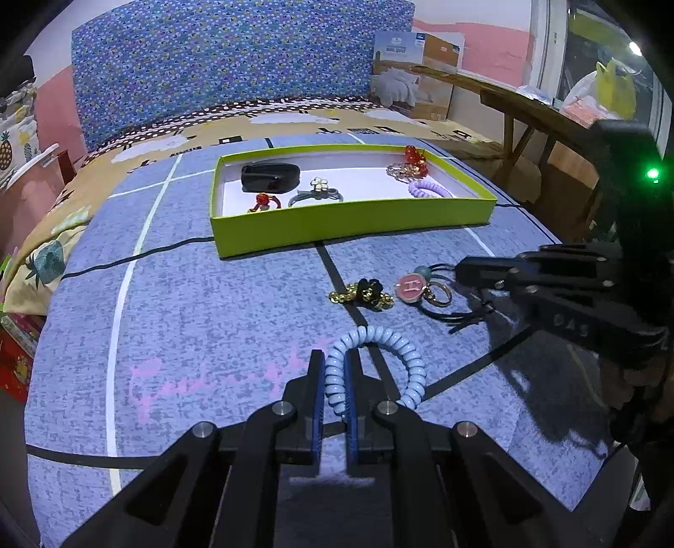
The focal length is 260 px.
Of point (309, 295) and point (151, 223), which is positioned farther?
point (151, 223)

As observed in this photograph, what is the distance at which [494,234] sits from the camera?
23.8cm

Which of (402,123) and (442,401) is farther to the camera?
(402,123)

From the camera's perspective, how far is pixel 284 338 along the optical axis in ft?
0.46

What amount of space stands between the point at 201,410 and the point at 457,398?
131 mm

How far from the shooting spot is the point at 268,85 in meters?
1.03

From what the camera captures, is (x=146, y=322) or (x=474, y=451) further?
(x=146, y=322)

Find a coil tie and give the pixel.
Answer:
[379,342]

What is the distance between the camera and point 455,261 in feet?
0.65

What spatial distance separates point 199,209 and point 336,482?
0.25 meters

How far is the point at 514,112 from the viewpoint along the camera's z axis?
17.76 inches

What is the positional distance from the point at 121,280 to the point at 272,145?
31.5cm

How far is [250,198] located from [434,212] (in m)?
0.18

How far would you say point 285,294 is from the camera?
160 mm

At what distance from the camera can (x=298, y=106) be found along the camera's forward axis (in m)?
1.05

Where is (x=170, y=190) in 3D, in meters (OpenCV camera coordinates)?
(-0.201, -0.122, 0.257)

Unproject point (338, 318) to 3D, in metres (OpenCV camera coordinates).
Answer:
(0.003, 0.016, 0.151)

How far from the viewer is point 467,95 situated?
100.3 centimetres
